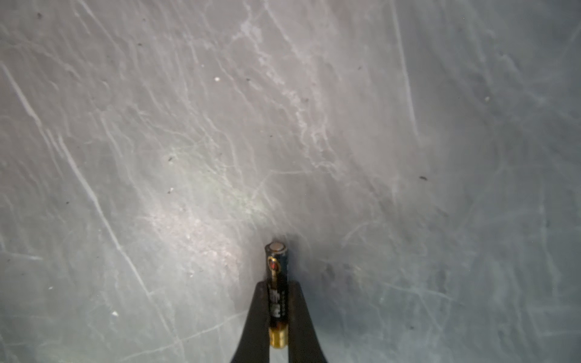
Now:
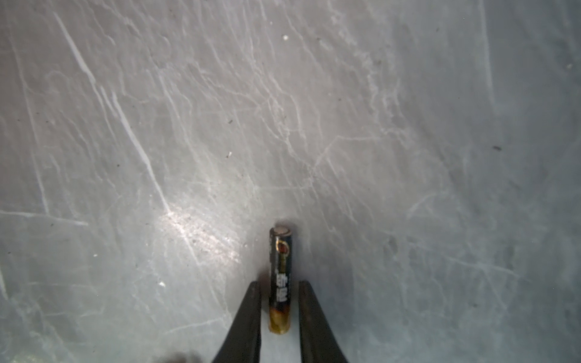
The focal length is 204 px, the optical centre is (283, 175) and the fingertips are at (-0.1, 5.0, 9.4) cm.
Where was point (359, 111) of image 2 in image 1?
[290, 146]
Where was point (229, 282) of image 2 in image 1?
[178, 310]
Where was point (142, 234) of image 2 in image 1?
[93, 267]
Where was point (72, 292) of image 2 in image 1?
[31, 323]
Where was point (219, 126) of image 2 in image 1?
[160, 163]
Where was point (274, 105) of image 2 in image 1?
[210, 143]
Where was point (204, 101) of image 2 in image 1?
[144, 141]
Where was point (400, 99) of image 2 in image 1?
[329, 134]
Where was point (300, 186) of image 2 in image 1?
[239, 219]
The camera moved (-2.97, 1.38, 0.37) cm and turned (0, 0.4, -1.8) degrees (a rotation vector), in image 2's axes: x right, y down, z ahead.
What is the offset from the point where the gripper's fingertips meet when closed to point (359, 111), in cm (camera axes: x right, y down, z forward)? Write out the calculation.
Match in image 1: (290, 146)
Lens distortion: small
Without the rotation = (290, 146) rotated by (0, -0.4, 1.8) degrees = (289, 146)
Disparity in x = 289 - 359 = -70 px
Pixels from centre = 289 - 283 = 6 px
Depth = (focal length * move right - pixels from centre * move ahead) / disparity = (204 * (-2.97) - 6 * 0.37) / (-70) = (-605.88 - 2.22) / (-70) = -608.1 / (-70) = 8.7 cm
Right of the camera = (x - centre x) * depth / focal length = (359 - 283) * 8.7 / 204 = 3.2 cm
Down from the camera = (y - centre y) * depth / focal length = (111 - 175) * 8.7 / 204 = -2.7 cm
From the fingertips = (right, down, depth) - fingertips = (3.2, -2.7, 8.7) - (-0.1, 5.0, 9.4) = (3.3, -7.7, -0.7) cm
Between the fingers? no
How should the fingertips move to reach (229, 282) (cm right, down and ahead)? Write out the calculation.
Match in image 1: (178, 310)
Lens distortion: small
Without the rotation = (178, 310) rotated by (0, -0.4, 1.8) degrees = (172, 307)
Disparity in x = 172 - 229 = -57 px
Pixels from centre = 172 - 283 = -111 px
Depth = (focal length * move right - pixels from centre * move ahead) / disparity = (204 * (-2.97) - (-111) * 0.37) / (-57) = (-605.88 - (-41.07)) / (-57) = -564.81 / (-57) = 9.9 cm
Right of the camera: about -2.6 cm
Down from the camera: about 4.9 cm
From the fingertips = (right, down, depth) - fingertips = (-2.6, 4.9, 9.9) - (-0.1, 5.0, 9.4) = (-2.5, -0.1, 0.5) cm
Between the fingers? maybe
